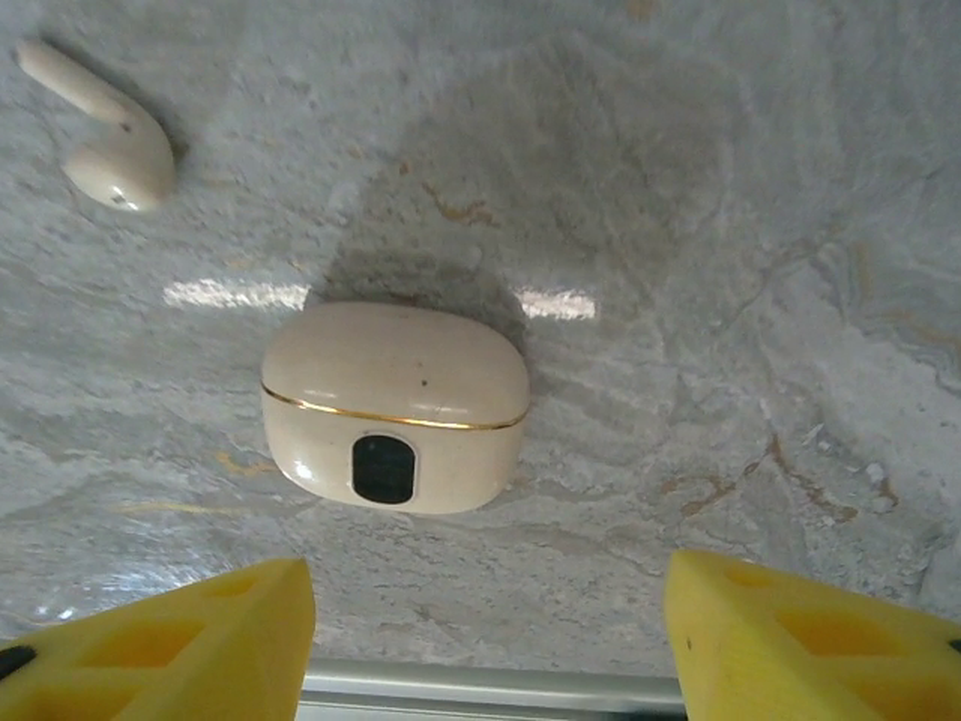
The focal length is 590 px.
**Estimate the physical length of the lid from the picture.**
52 mm.

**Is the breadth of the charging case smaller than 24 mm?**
No.

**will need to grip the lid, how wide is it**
22 mm.

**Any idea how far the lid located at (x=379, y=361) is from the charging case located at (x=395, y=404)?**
9 mm.

